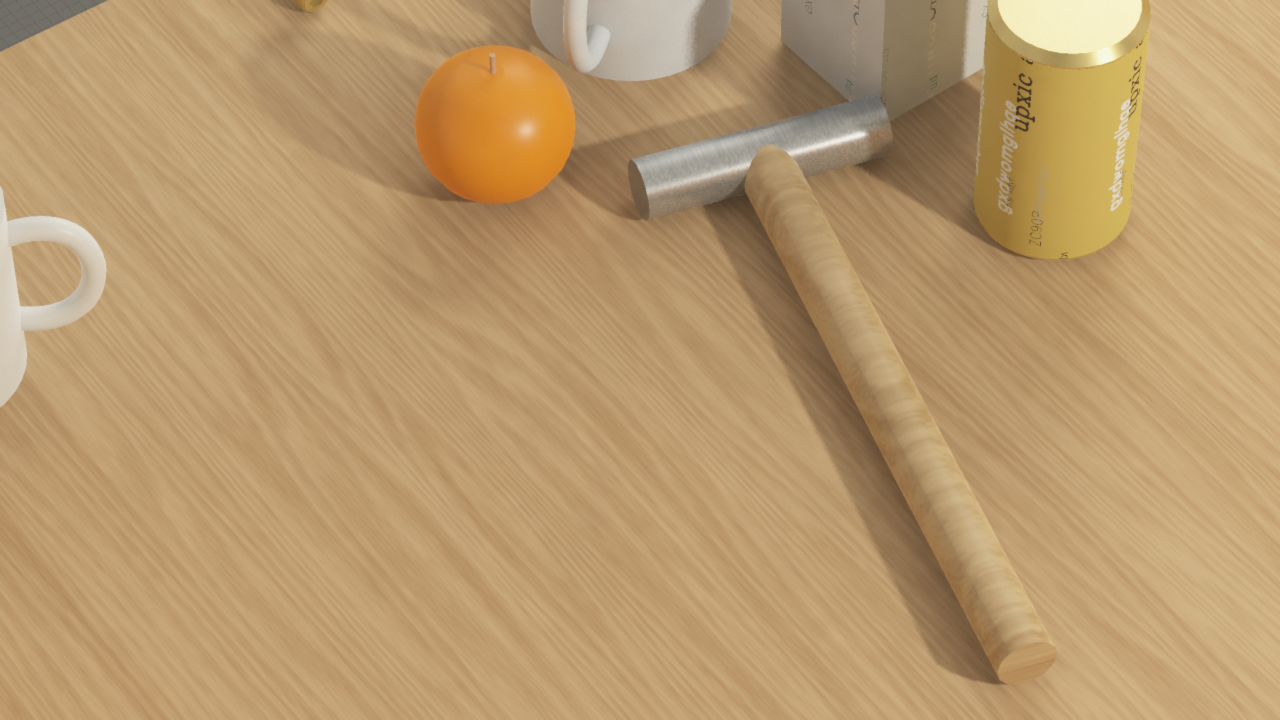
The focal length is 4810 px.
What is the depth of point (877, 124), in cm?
203.0
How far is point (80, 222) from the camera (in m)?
2.027
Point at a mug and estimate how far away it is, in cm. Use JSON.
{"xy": [46, 314], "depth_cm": 195.8}
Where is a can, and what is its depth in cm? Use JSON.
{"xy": [1059, 123], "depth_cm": 194.4}
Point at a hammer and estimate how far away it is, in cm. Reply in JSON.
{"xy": [858, 344], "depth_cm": 194.7}
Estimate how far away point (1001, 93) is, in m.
1.950
